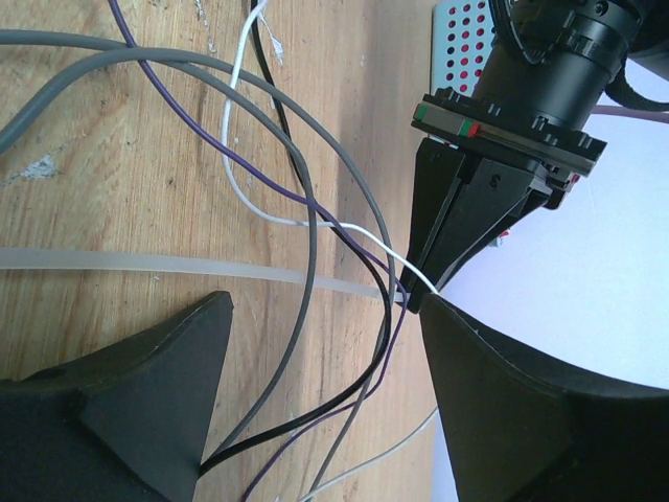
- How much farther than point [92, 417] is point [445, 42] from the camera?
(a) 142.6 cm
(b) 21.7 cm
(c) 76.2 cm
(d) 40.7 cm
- d
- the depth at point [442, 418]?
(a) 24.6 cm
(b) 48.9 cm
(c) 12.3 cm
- c
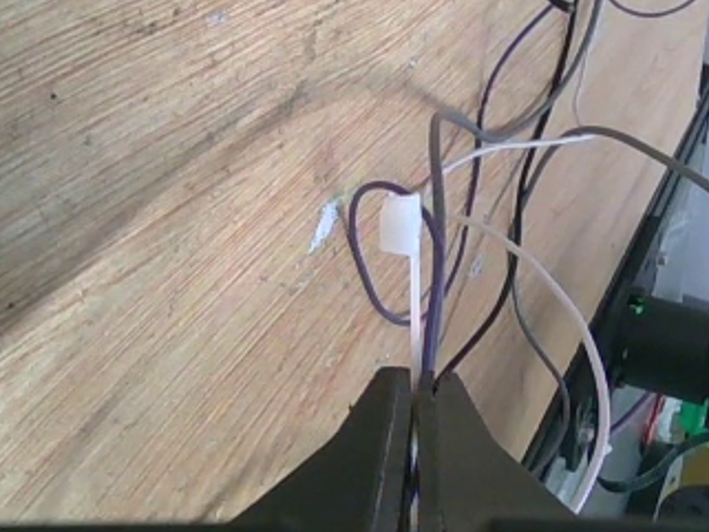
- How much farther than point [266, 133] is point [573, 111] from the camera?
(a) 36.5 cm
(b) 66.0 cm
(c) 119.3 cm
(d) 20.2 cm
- d
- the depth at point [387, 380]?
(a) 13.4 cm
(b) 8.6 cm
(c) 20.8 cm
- a
